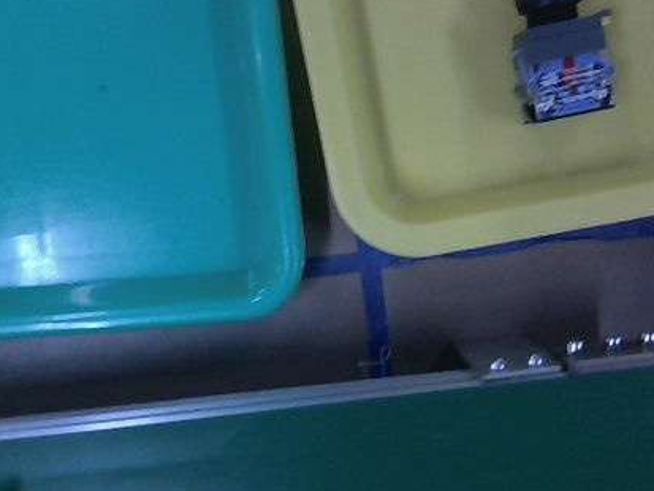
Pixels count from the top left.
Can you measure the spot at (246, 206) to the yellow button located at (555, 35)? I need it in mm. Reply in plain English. My estimate is 152 mm.
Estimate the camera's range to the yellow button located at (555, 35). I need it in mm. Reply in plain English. 302 mm.
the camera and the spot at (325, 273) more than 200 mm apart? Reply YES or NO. YES
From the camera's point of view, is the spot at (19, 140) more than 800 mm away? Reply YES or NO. NO
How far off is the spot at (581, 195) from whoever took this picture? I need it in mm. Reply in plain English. Roughly 310 mm.
